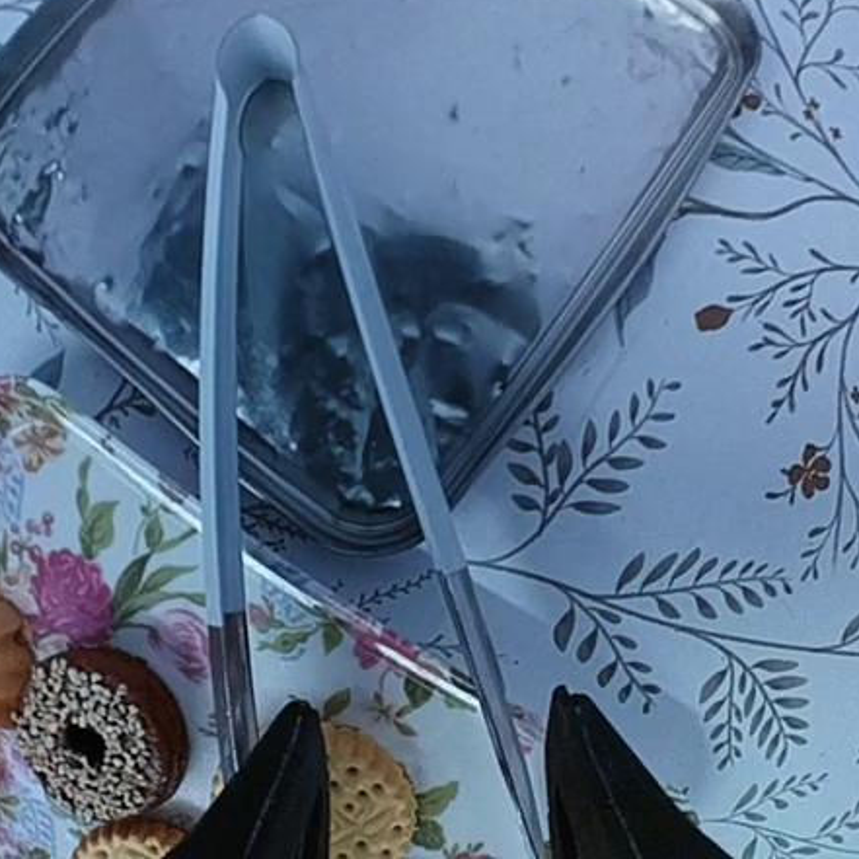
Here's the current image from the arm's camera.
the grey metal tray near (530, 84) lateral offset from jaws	1.0 inches to the right.
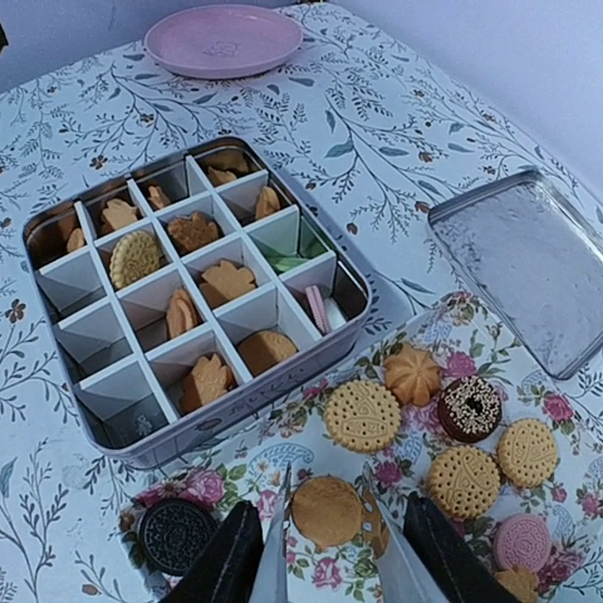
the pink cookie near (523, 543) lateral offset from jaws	4.9 inches to the right.
